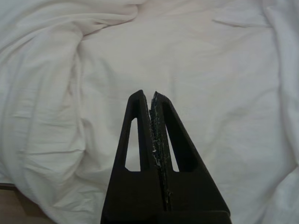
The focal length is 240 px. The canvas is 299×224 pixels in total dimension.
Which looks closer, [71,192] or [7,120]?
[7,120]

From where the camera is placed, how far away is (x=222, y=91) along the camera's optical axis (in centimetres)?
39.6

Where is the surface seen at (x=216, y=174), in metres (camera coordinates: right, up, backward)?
(0.109, -0.102, -0.393)

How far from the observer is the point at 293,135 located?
14.46 inches

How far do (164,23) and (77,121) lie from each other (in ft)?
0.905

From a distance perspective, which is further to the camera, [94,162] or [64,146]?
[94,162]

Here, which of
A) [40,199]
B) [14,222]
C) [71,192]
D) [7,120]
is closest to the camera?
[7,120]

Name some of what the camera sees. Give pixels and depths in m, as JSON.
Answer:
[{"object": "duvet", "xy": [190, 61], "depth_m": 0.417}]

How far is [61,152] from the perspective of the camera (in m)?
0.350

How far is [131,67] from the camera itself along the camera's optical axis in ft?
1.312

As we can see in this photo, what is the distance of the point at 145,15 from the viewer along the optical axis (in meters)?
0.584

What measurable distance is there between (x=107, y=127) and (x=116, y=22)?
0.268m

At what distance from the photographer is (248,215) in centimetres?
39.5

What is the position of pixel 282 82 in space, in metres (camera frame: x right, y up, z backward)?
(0.218, 0.049, -0.402)

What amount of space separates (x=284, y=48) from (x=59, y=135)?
419 mm

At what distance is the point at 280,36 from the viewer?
46.5 cm

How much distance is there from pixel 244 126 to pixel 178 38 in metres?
0.201

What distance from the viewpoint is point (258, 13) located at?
1.938 ft
